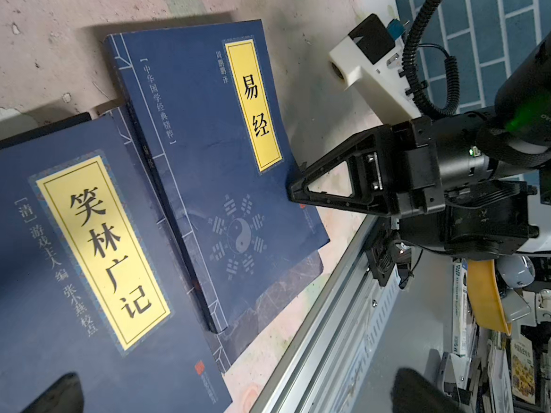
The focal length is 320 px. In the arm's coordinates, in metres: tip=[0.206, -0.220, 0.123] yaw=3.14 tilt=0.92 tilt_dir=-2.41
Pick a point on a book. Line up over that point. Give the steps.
Book: pixel (193, 75)
Going straight down, the gripper lands at: (104, 324)
Gap right in the image ≈ 0.050 m
Gap up in the image ≈ 0.136 m
Image right, in the arm's axes = (cos(yaw), sin(yaw)) = (cos(3.14), sin(3.14)) = (-1.000, 0.002)
Image up, in the arm's axes = (-sin(yaw), cos(yaw)) = (-0.002, -1.000)
Move = gap right × image right + gap up × image up = 0.050 × (-1.000, 0.002) + 0.136 × (-0.002, -1.000) = (-0.050, -0.136) m
Goal = tip + move = (0.206, -0.220) + (-0.050, -0.136) = (0.156, -0.356) m
Length of the move = √((-0.050)² + (-0.136)²) = 0.145 m
Lined up before the move (within 0.02 m)? 0.145 ≥ 0.02, so no
